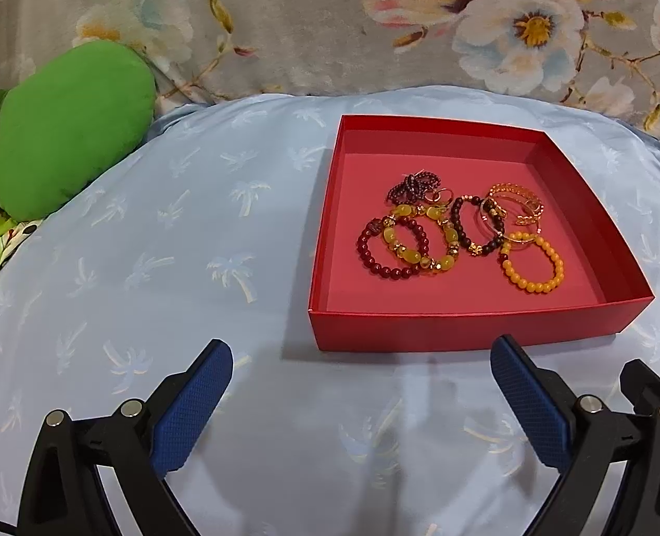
### please estimate depth for the grey floral fabric at x=306, y=12
Give it in millimeters.
About 346 millimeters

### the depth at the blue cloth at x=176, y=230 (millimeters)?
About 278 millimeters

### What is the depth value of the shallow red box at x=462, y=329 (millimeters)?
About 163 millimeters

